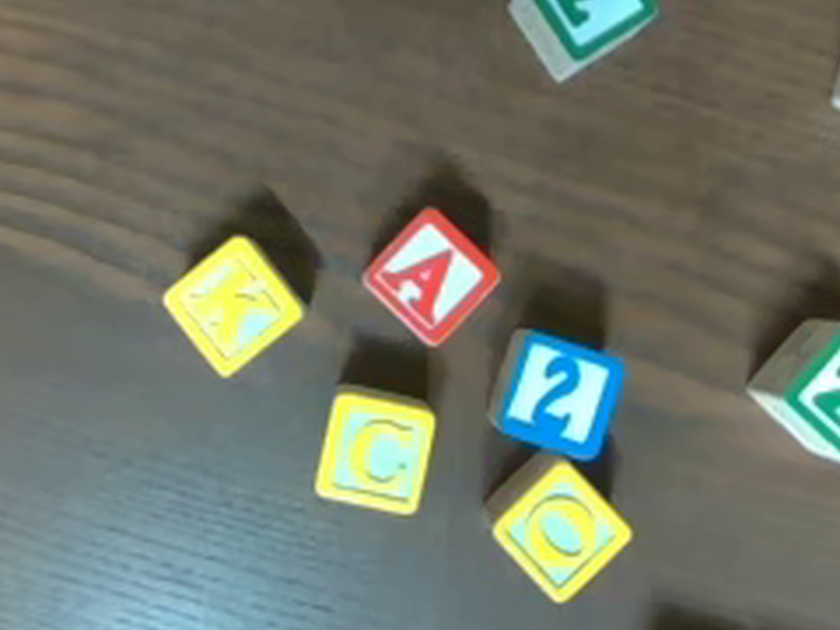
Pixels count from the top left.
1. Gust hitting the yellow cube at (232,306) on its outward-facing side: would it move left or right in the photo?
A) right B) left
A
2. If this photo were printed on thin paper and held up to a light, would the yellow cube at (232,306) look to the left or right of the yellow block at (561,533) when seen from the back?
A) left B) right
B
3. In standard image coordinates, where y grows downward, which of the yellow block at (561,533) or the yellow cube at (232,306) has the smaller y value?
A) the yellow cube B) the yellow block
A
